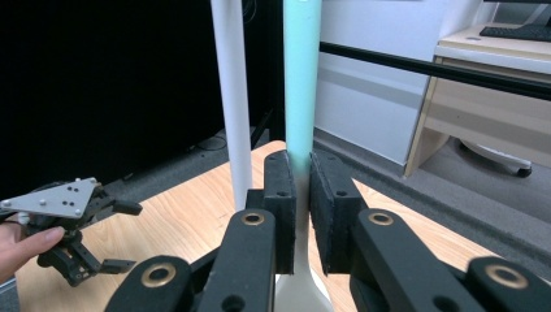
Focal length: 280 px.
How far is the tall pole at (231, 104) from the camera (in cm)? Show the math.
True span ≈ 1.8 cm
Edges: (222, 106), (247, 103)
Apparent span = sqrt((247 - 222)^2 + (106 - 103)^2) = 25 px
Depth = focal length * true span / apparent span = 280 * 1.8 / 25 = 20.2 cm
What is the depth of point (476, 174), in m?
1.608
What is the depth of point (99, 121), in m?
1.342
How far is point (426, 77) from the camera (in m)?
1.299
